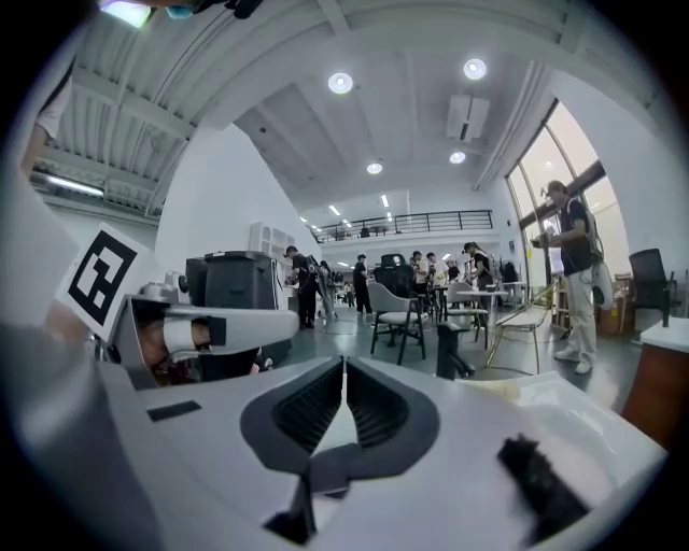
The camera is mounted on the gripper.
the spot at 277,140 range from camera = 4.486 m.
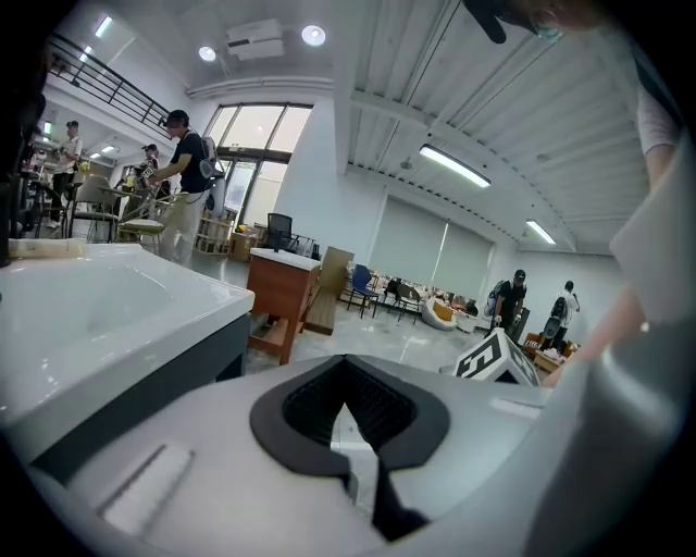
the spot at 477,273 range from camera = 3.918 m.
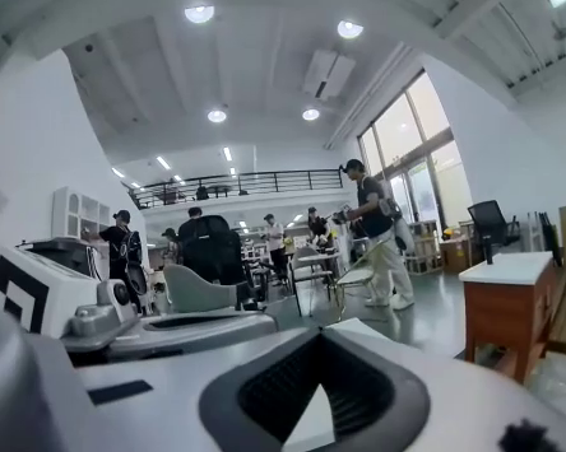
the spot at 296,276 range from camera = 2.192 m.
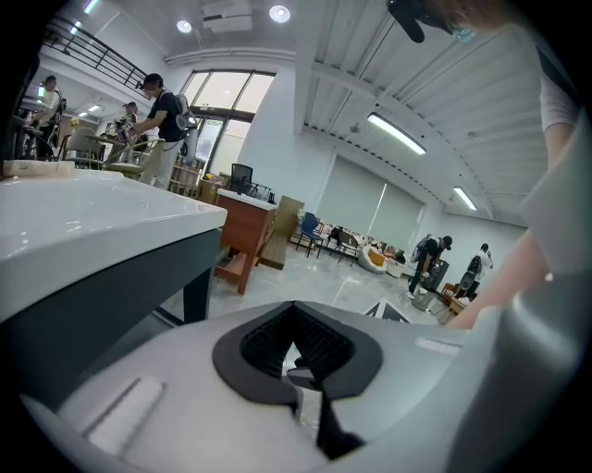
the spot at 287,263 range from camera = 2.062 m.
